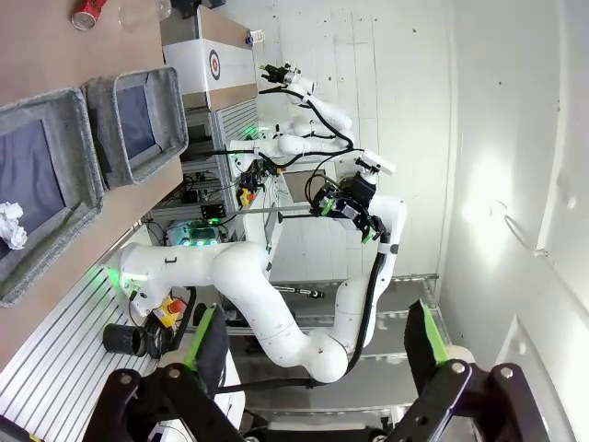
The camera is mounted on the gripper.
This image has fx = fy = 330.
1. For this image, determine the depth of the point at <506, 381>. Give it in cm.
Roughly 8.4 centimeters
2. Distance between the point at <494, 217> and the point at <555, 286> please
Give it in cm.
Roughly 97.2 centimeters
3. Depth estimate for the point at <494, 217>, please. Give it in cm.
Roughly 240.6 centimeters
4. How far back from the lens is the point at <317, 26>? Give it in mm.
Roughly 2828 millimeters
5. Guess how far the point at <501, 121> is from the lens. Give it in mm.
Roughly 2154 millimeters
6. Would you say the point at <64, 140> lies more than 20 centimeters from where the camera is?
Yes
